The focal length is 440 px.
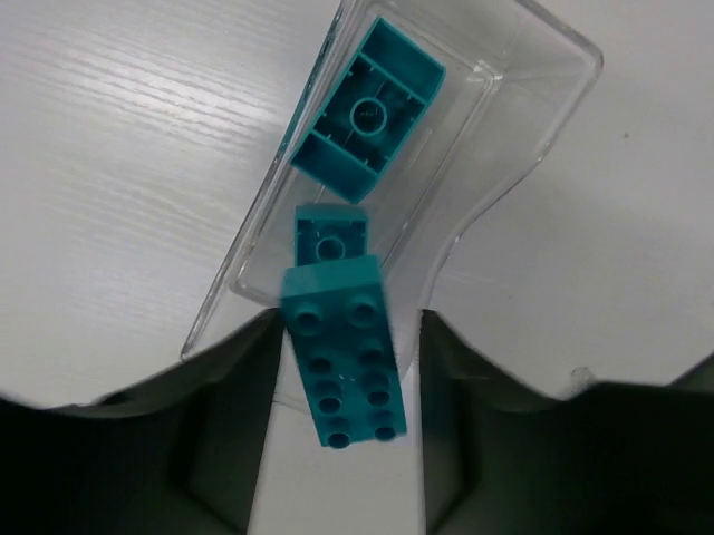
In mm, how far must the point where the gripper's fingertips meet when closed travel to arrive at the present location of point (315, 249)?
50

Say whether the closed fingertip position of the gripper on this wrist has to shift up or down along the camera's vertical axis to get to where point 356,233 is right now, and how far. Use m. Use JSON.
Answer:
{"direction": "up", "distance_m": 0.033}

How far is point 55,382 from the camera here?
23.3 centimetres

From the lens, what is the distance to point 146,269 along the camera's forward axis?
8.43 inches

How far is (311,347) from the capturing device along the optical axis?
138mm

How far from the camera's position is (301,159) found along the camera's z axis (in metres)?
0.16

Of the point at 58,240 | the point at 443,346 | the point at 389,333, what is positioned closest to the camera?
the point at 443,346

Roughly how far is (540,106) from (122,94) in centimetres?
18.6

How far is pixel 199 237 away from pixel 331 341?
0.351 feet

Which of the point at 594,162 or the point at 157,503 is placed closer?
the point at 157,503

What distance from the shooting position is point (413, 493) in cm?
28.4

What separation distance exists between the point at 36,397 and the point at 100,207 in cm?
11.7

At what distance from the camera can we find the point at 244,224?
0.690 ft

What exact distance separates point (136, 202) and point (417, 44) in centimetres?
14.5

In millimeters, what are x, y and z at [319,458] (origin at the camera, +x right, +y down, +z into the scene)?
(-23, 114, 266)

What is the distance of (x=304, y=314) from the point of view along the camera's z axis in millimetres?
133

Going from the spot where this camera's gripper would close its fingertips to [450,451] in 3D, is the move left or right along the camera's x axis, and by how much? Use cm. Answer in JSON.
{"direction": "right", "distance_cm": 2.3}

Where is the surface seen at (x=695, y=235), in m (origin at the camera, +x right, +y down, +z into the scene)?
(0.182, -0.019, 0.233)

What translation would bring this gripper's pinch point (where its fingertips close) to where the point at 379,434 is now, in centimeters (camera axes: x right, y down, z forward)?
(1.4, 4.0, 0.2)

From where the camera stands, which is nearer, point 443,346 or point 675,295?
point 443,346

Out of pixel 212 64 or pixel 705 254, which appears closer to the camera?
pixel 212 64

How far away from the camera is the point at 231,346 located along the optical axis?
11.0cm

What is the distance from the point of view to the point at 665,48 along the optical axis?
7.74 inches

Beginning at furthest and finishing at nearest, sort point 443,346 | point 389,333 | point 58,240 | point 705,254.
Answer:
point 705,254, point 58,240, point 389,333, point 443,346

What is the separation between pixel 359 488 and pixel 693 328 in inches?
8.81

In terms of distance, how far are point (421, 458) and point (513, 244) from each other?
5.72 inches

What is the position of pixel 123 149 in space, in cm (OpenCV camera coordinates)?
(-10.4, -5.4, 19.3)
